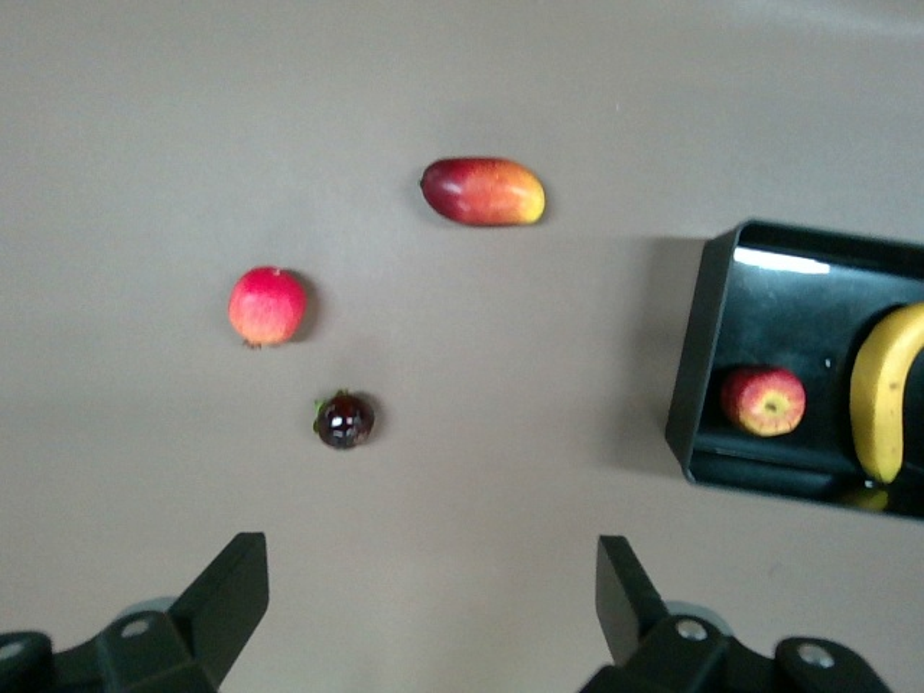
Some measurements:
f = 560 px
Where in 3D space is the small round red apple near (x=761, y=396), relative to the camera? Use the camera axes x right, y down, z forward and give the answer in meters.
[0.279, 0.041, 0.525]
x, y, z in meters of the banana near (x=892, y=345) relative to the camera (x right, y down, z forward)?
[0.413, -0.007, 0.537]
